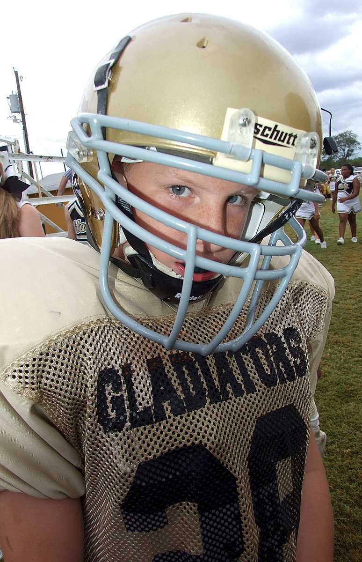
How far does the facemask bar at column 188, row 163 lie from the point of view of this shot? Use a full sentence.
Relative to the camera, the facemask bar at column 188, row 163 sits at a depth of 45.7 cm.
How far does the football helmet at column 207, row 135 lie from the point of view of this shot? Use a full sentence.
The football helmet at column 207, row 135 lies at roughly 48.5 cm from the camera.
Give the depth of the gold helmet shell relative to the camera. Use a full sentence.
Relative to the camera, the gold helmet shell sits at a depth of 48.9 cm.
What distance is the spot at column 131, row 396 from the camera at? Use a full sentence.
From the lens, the spot at column 131, row 396 is about 47.9 cm away.
From the facemask bar at column 188, row 163, how far is the gold helmet shell at column 199, row 86? Use a full sentence.
The distance from the facemask bar at column 188, row 163 to the gold helmet shell at column 199, row 86 is 8.6 cm.
distance camera the spot at column 41, row 386
Use a full sentence.
The spot at column 41, row 386 lies at roughly 45.0 cm from the camera.
The spot at column 184, row 68 is less than 30 cm from camera, true? Return a boolean.
false
Can you measure the football helmet at column 207, row 135 to the spot at column 184, row 68? Use a full sentence.
The vector from the football helmet at column 207, row 135 to the spot at column 184, row 68 has a length of 6.9 cm.
